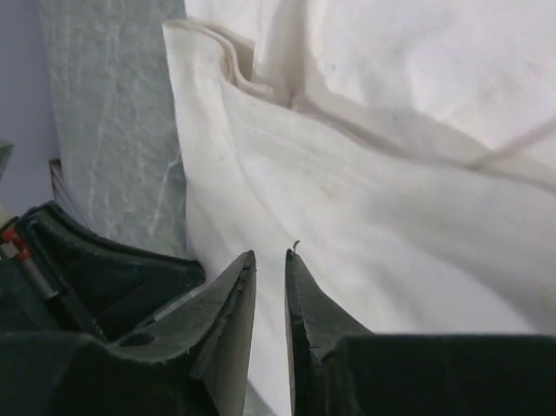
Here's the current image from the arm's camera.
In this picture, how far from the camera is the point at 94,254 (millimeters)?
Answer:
about 280 millimeters
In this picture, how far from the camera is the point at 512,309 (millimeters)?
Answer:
about 143 millimeters
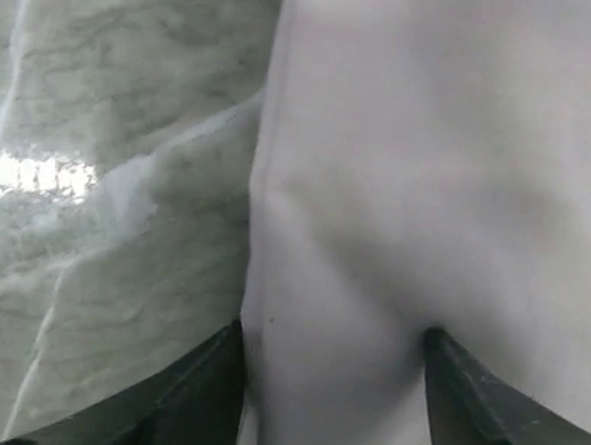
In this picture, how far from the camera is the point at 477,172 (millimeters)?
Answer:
about 132 millimeters
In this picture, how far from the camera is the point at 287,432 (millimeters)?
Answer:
about 148 millimeters
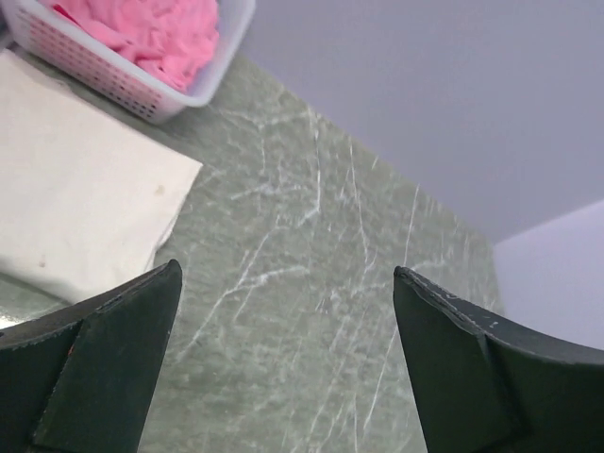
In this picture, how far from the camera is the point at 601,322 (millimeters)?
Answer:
about 800 millimeters
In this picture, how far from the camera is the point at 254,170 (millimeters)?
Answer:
about 616 millimeters
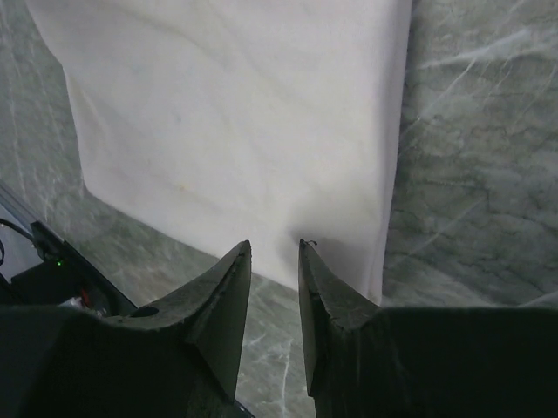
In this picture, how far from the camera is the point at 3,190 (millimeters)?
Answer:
about 553 millimeters
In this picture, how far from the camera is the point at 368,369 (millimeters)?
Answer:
about 38 millimeters
